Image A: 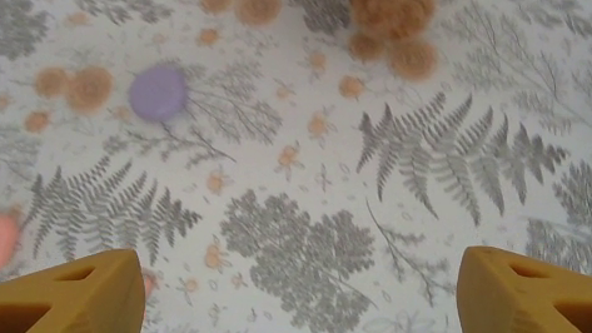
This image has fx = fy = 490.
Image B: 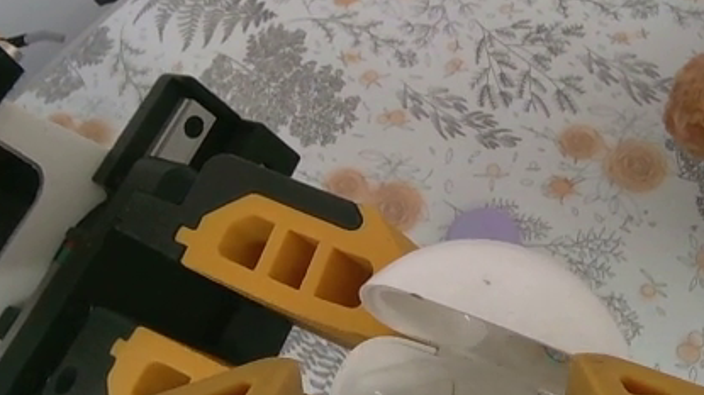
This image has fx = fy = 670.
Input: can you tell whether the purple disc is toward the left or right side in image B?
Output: right
